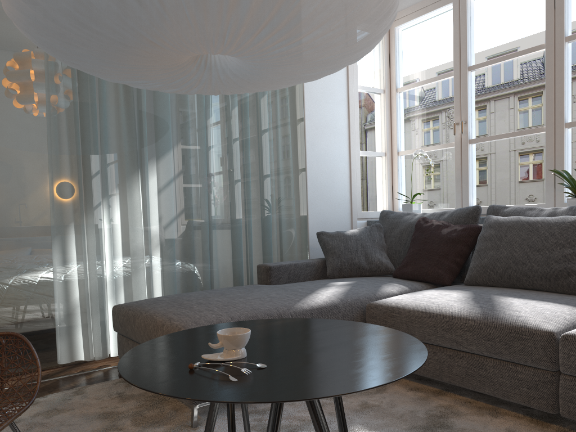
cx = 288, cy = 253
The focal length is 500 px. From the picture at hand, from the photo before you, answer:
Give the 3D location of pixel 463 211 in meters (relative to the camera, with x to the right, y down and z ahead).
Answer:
(1.10, -0.26, 3.11)

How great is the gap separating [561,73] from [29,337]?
3.53m

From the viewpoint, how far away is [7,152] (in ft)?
8.52

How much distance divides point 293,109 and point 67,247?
186 centimetres

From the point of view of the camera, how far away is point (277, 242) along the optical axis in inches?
143

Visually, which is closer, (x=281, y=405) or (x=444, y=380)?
(x=281, y=405)

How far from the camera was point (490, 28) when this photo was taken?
26.8 m

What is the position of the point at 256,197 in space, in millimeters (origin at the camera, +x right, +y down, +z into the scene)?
(-224, -397, 3510)

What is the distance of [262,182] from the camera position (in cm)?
354

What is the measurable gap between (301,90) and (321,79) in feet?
0.76

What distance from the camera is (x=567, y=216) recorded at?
8.22 feet

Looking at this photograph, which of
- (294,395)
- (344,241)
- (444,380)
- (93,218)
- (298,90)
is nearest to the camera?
(294,395)

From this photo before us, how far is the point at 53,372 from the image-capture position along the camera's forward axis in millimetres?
2763

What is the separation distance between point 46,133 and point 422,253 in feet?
7.40

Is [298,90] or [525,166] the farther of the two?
[525,166]

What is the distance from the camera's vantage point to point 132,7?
149cm

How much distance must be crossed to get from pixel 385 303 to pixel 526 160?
205 feet

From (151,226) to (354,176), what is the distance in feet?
5.74

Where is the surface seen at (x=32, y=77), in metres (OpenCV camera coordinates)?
(-1.36, -0.94, 2.66)

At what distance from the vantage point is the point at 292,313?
2.31 meters

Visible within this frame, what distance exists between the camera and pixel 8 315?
2624 mm

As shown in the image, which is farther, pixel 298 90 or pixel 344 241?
pixel 298 90

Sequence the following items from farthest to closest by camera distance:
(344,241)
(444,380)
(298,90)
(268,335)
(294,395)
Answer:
(298,90) → (344,241) → (444,380) → (268,335) → (294,395)
